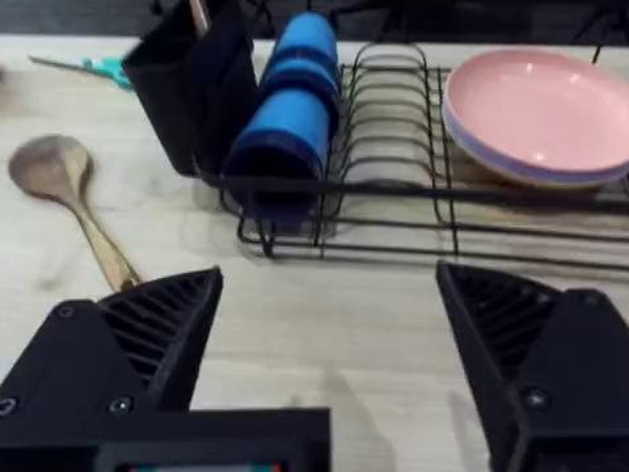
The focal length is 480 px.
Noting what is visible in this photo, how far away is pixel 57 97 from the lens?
1.841ft

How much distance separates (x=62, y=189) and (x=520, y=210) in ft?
1.36

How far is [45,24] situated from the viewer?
2.67 meters

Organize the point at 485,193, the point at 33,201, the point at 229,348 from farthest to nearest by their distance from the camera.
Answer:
the point at 33,201 → the point at 229,348 → the point at 485,193

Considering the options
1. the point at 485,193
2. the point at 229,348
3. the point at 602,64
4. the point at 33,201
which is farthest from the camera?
the point at 602,64

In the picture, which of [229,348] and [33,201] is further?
[33,201]

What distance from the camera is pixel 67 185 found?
0.45m

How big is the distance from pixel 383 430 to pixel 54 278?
0.924 feet

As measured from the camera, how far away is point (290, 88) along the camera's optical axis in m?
0.40

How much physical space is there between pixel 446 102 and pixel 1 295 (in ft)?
1.30

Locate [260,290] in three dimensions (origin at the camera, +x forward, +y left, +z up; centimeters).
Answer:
(37.6, 4.2, -4.2)

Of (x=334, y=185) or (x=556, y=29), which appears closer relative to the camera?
(x=334, y=185)

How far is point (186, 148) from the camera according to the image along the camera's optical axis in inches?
14.74

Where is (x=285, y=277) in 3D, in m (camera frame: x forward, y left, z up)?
(0.383, 0.023, -0.033)

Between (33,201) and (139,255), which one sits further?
(33,201)

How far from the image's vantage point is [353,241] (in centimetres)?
40.4

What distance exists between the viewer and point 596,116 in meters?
0.44

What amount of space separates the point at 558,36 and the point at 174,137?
265.5 cm

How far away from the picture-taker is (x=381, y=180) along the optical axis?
1.480ft

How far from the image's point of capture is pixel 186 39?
0.42m

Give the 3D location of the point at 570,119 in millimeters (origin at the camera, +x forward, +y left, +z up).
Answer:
(443, -240, 109)

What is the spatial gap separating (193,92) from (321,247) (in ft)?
0.50

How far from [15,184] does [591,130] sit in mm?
535
